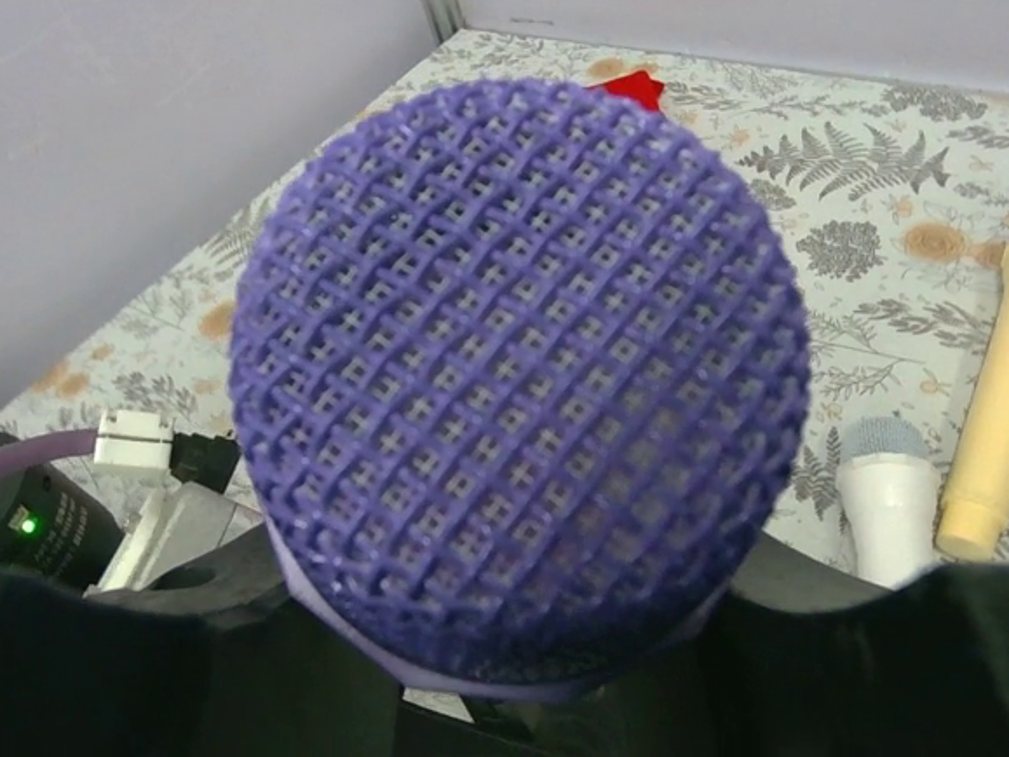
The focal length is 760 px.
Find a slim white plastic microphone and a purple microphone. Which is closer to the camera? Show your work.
Slim white plastic microphone: pixel (887, 482), depth ≈ 36.9 cm
Purple microphone: pixel (518, 381), depth ≈ 6.6 cm
Comparison: 6.6 < 36.9
Closer: purple microphone
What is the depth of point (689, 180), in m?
0.071
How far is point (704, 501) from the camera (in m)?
0.065
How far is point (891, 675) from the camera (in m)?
0.037
